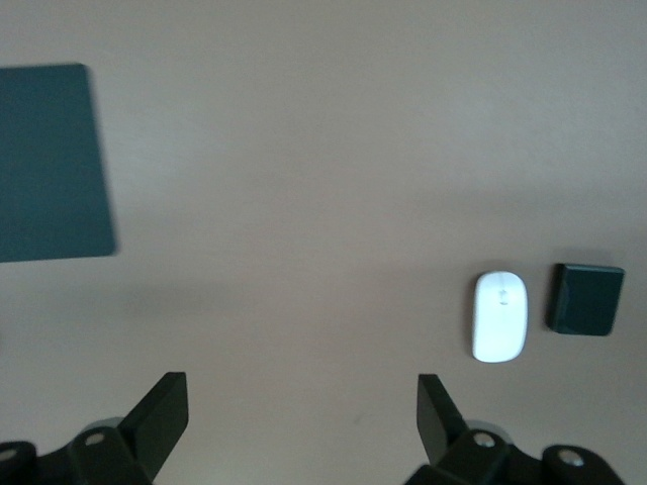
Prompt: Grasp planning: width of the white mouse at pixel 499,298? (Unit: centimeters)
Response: 6.1 centimeters

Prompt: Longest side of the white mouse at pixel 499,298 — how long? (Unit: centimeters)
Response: 10.7 centimeters

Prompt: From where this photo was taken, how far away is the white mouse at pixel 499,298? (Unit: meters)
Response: 0.447 meters

